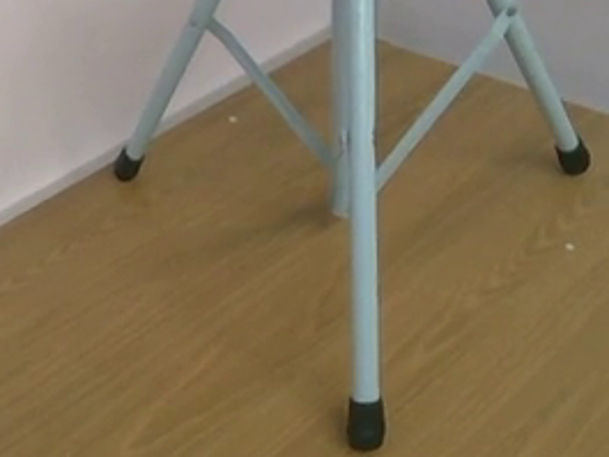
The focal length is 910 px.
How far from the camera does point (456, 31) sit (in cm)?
85.6

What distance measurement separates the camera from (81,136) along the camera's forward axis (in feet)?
2.312

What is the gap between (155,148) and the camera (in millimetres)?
711

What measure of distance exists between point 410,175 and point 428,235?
69 mm

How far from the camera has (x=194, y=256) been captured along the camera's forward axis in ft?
1.975

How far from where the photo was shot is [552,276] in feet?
1.921

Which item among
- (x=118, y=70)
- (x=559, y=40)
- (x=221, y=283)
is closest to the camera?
(x=221, y=283)

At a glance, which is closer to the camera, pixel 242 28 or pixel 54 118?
pixel 54 118

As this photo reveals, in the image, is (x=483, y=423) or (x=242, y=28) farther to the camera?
(x=242, y=28)

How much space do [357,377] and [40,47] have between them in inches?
13.71

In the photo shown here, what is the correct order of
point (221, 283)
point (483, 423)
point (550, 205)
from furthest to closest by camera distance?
point (550, 205) → point (221, 283) → point (483, 423)

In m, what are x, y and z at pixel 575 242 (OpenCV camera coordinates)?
(0.168, 0.010, 0.613)

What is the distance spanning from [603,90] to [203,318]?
1.353ft

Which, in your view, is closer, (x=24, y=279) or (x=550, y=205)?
(x=24, y=279)

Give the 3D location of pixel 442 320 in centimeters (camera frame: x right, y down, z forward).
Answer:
(7.9, 5.5, 55.3)

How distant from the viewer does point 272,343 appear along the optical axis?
1.763ft

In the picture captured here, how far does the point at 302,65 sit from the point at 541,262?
1.032 ft

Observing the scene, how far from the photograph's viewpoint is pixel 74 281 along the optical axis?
58.2cm

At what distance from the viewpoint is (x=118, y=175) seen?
0.672 m

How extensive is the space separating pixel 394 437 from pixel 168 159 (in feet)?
1.015

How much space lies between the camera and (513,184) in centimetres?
66.3

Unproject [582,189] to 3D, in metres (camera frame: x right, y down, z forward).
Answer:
(0.184, -0.025, 0.656)

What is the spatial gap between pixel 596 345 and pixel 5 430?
1.097 ft
